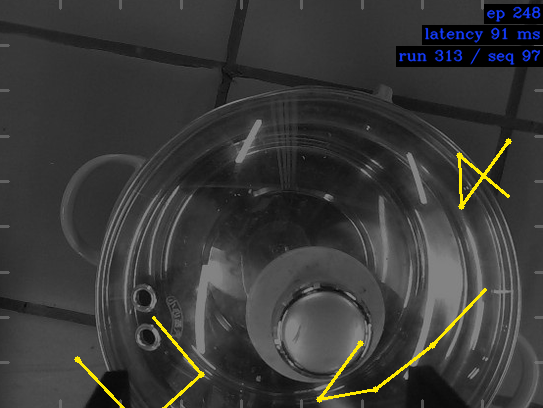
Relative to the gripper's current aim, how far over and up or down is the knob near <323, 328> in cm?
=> 2.9 centimeters right and 0.3 centimeters up
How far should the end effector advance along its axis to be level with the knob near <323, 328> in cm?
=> 4.3 centimeters
